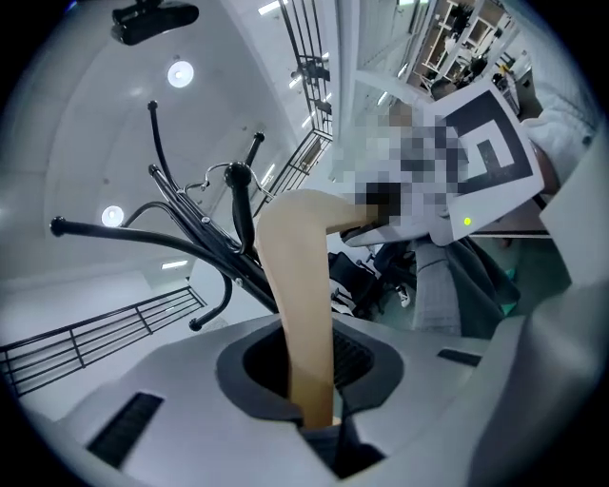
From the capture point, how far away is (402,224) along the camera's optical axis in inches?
4.55

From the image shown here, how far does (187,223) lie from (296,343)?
8.93 inches

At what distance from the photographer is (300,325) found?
0.078 metres

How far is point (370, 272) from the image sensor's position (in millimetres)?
2017

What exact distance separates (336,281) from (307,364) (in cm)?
238.2

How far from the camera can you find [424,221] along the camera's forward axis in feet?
0.328

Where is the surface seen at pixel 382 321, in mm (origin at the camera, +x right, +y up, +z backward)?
(1083, -1104, -1718)

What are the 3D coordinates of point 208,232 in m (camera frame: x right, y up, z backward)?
(-0.137, 0.015, -0.183)

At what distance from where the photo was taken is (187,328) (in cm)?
237.9

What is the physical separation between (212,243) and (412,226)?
0.232 m

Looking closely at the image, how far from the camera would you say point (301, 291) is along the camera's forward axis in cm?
8.5

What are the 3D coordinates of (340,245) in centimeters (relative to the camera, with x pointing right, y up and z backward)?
(60.1, -4.6, -237.5)

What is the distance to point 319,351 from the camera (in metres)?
0.078

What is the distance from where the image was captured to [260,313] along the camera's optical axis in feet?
8.278

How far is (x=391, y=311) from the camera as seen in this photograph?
65.50 inches
